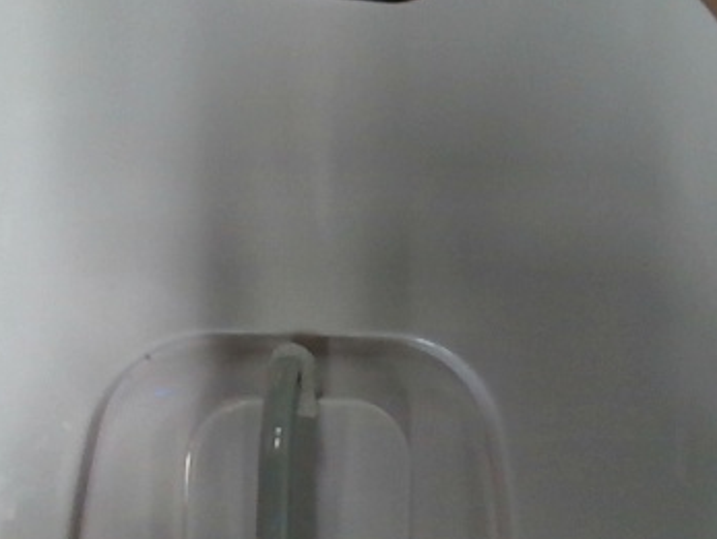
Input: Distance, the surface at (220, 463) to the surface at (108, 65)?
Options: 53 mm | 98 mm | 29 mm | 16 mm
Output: 98 mm
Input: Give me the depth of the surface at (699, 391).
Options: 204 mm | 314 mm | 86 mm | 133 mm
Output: 204 mm
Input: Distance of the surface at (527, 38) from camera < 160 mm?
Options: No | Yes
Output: No
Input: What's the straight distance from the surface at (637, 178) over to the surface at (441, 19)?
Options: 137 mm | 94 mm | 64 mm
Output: 64 mm
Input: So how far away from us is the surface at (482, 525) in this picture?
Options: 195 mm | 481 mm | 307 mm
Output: 195 mm
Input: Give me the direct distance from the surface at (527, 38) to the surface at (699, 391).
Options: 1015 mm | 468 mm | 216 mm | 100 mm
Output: 100 mm
